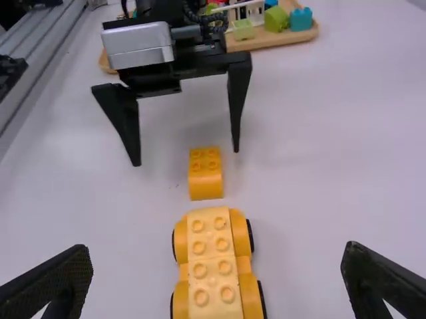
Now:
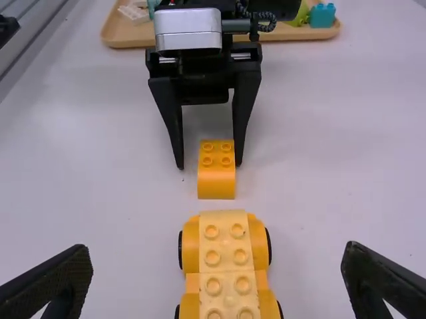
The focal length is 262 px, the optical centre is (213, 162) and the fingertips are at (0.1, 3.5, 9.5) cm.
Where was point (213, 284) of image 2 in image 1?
[199, 269]
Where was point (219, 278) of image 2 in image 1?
[204, 263]
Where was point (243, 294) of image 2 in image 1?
[224, 274]
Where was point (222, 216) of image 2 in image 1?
[206, 212]
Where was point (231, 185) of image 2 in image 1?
[218, 186]
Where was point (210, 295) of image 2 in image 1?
[196, 278]
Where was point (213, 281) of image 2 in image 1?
[199, 266]
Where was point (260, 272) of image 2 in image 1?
[242, 257]
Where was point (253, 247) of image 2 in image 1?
[234, 236]
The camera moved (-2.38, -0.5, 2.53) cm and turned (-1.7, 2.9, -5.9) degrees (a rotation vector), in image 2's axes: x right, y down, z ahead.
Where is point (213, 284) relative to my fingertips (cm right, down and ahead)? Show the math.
Match in image 1: (199, 269)
Lens distortion: small
Corrected for the turn = (199, 269) rotated by (1.7, -2.9, 5.9) degrees = (175, 258)
Parallax in x = 175 - 213 = -38 px
Pixels from centre = 175 - 213 = -38 px
Depth = (focal length * move right - pixels from centre * move ahead) / parallax = (262 * (-2.38) - (-38) * 2.53) / (-38) = (-623.56 - (-96.14)) / (-38) = -527.42 / (-38) = 13.9 cm
Right of the camera = (x - centre x) * depth / focal length = (213 - 213) * 13.9 / 262 = 0.0 cm
Down from the camera = (y - centre y) * depth / focal length = (284 - 162) * 13.9 / 262 = 6.5 cm
Offset = (right, down, depth) - fingertips = (0.0, 6.5, 13.9) - (0.1, 3.5, 9.5) = (-0.1, 3.0, 4.4) cm
Between the fingers? no
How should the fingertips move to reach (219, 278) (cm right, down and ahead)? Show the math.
Match in image 1: (204, 263)
Lens distortion: small
Corrected for the turn = (204, 263) rotated by (1.7, -2.9, 5.9) degrees = (181, 252)
Parallax in x = 181 - 219 = -38 px
Pixels from centre = 181 - 213 = -32 px
Depth = (focal length * move right - pixels from centre * move ahead) / parallax = (262 * (-2.38) - (-32) * 2.53) / (-38) = (-623.56 - (-80.96)) / (-38) = -542.6 / (-38) = 14.3 cm
Right of the camera = (x - centre x) * depth / focal length = (219 - 213) * 14.3 / 262 = 0.3 cm
Down from the camera = (y - centre y) * depth / focal length = (278 - 162) * 14.3 / 262 = 6.3 cm
Offset = (right, down, depth) - fingertips = (0.3, 6.3, 14.3) - (0.1, 3.5, 9.5) = (0.2, 2.8, 4.8) cm
Between the fingers? no
